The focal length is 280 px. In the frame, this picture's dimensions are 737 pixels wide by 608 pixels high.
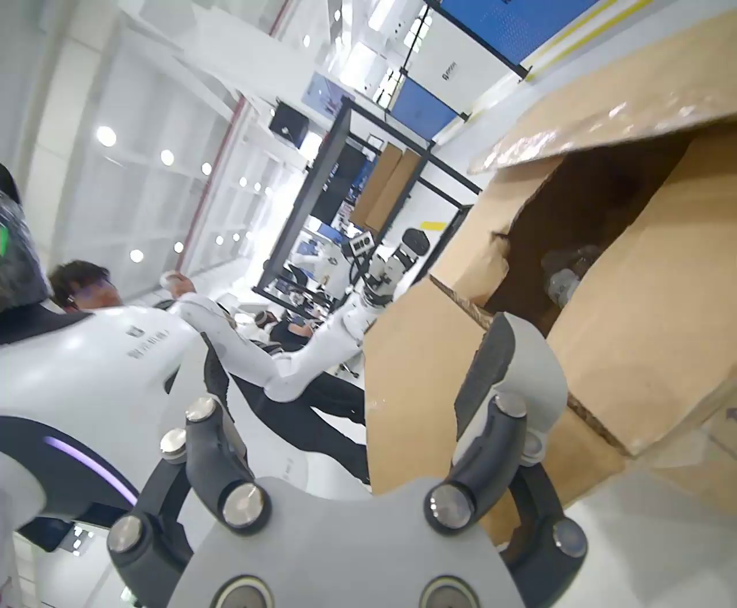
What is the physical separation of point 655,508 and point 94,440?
0.498 m

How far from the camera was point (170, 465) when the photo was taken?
2.92 inches

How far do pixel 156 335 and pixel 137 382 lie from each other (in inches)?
3.02

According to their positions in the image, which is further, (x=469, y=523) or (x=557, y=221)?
(x=557, y=221)

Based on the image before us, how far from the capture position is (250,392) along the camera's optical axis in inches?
35.62

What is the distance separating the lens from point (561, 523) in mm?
63

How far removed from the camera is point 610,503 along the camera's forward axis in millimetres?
212

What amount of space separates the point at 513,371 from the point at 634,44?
2238mm

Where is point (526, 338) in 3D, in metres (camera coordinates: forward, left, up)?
(0.079, -0.048, -0.009)

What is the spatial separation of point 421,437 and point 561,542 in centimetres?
11.7

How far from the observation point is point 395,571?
5.3cm

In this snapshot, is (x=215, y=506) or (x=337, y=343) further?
(x=337, y=343)

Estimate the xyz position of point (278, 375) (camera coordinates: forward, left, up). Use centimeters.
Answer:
(73.5, 21.3, -18.4)

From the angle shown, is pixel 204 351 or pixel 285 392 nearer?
pixel 204 351

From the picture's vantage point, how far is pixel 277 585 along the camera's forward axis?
5.3 cm

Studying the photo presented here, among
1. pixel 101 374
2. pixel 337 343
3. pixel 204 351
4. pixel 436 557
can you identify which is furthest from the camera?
pixel 337 343

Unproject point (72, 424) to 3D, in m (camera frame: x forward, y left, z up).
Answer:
(0.272, 0.292, -0.119)

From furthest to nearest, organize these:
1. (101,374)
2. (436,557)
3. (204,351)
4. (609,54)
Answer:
1. (609,54)
2. (101,374)
3. (204,351)
4. (436,557)

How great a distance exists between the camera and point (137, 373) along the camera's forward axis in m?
0.331

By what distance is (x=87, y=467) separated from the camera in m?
0.271

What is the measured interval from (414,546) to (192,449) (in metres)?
0.055

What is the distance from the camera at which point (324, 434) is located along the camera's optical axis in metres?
0.979

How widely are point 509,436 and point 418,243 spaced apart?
475mm
